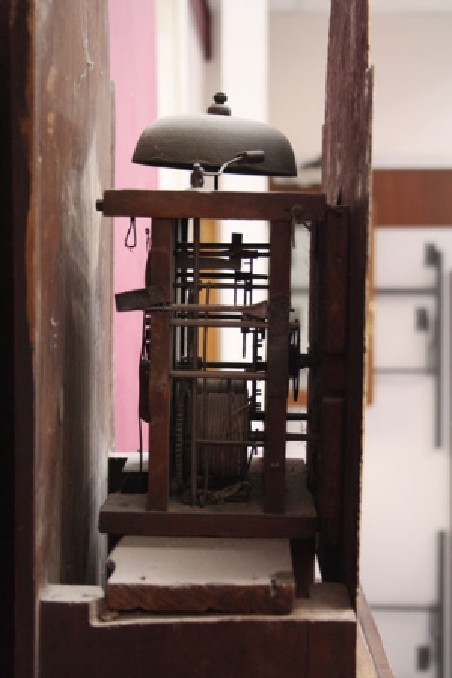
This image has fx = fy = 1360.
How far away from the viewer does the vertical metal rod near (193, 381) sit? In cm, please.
about 93.3 centimetres
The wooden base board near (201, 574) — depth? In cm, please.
about 84.8 centimetres
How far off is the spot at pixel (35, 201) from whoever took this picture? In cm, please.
about 83.0 centimetres
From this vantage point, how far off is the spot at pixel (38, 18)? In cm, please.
about 82.8 centimetres
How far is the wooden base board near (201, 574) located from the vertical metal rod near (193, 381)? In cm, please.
about 14.5 centimetres
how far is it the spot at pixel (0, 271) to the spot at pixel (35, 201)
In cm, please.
about 9.4 centimetres
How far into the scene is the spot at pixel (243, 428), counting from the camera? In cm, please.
about 95.1 centimetres
